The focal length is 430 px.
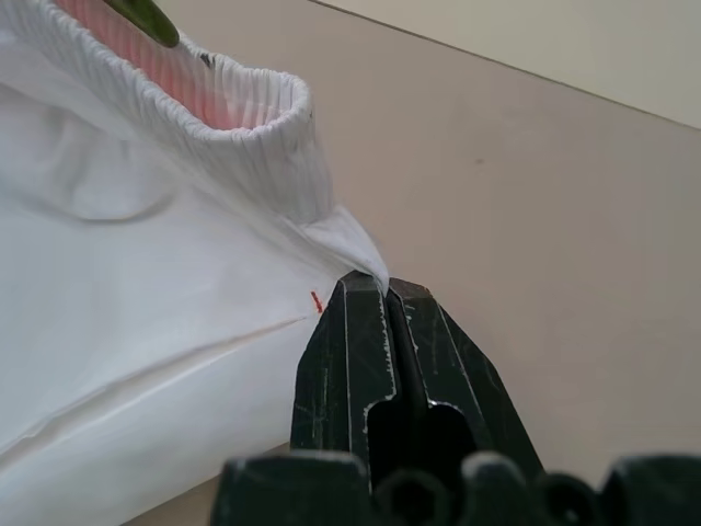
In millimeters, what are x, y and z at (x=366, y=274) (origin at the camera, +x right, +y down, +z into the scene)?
(4, 2, 82)

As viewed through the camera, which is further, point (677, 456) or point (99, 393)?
point (99, 393)

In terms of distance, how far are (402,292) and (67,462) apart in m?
0.118

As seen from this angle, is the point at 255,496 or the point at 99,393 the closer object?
the point at 255,496

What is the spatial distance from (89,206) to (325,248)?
0.408ft

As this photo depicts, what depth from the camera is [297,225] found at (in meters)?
0.089

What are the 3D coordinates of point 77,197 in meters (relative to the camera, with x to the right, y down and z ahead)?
(-0.103, -0.025, 0.166)

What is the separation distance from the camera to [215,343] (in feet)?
0.424

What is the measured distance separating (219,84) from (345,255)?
0.138 feet

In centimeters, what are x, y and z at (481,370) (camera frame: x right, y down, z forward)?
(2.0, 1.6, 6.3)

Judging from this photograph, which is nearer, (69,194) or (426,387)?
(426,387)

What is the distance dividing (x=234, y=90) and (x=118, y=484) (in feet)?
0.381

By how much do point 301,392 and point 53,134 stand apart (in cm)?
16.6

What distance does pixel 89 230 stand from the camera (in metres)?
0.164

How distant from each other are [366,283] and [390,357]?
1.9cm

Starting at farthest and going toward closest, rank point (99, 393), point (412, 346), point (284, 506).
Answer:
point (99, 393)
point (412, 346)
point (284, 506)

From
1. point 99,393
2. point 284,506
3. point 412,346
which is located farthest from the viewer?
point 99,393

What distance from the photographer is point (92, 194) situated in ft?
0.542

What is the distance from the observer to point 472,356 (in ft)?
0.214

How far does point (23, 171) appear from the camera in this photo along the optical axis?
0.166 meters

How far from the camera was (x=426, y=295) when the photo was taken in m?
0.077

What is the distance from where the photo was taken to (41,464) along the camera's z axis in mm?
128

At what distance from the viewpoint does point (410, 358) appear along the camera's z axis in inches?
2.55
